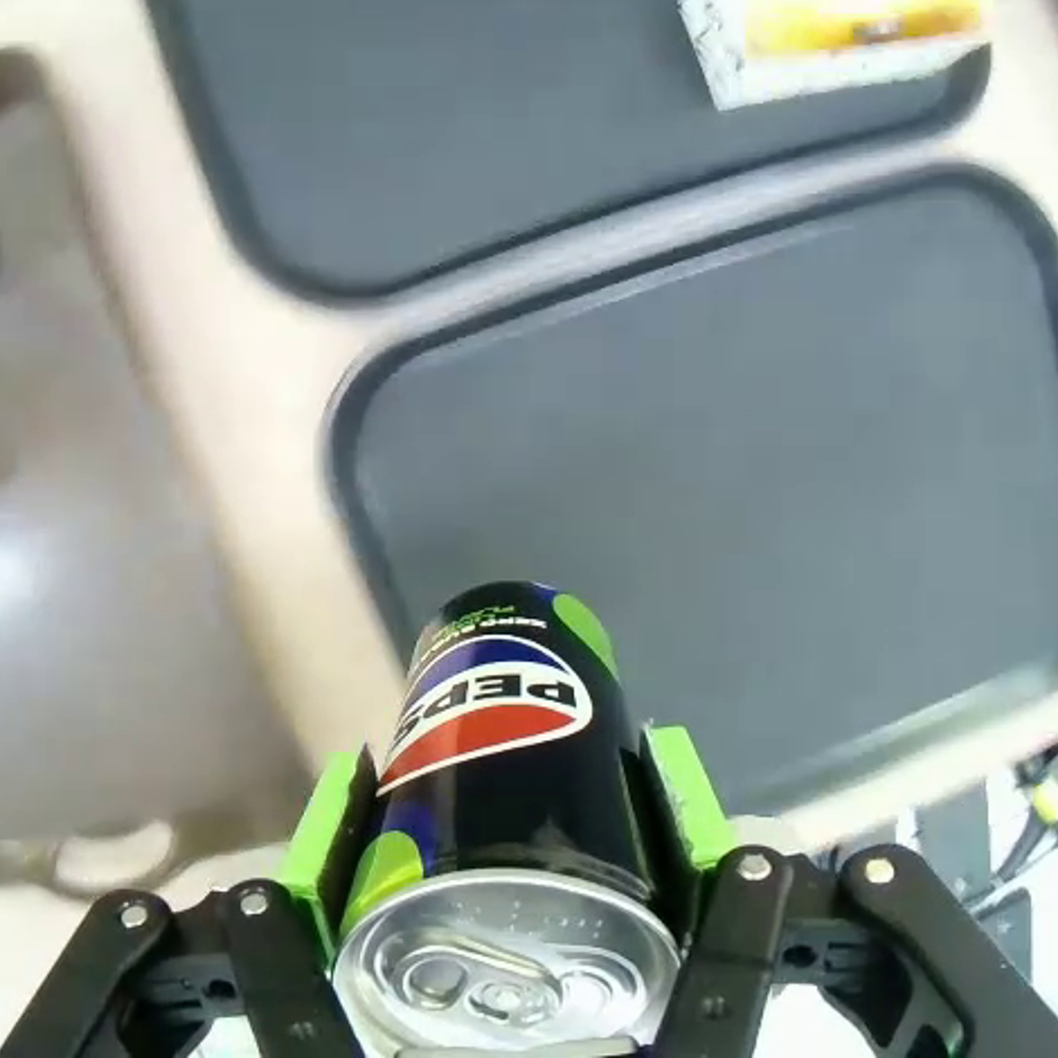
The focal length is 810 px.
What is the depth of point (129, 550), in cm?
33.9
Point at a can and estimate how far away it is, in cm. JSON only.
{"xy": [500, 924], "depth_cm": 9.5}
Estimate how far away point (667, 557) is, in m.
0.341
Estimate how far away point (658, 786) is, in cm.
12.4
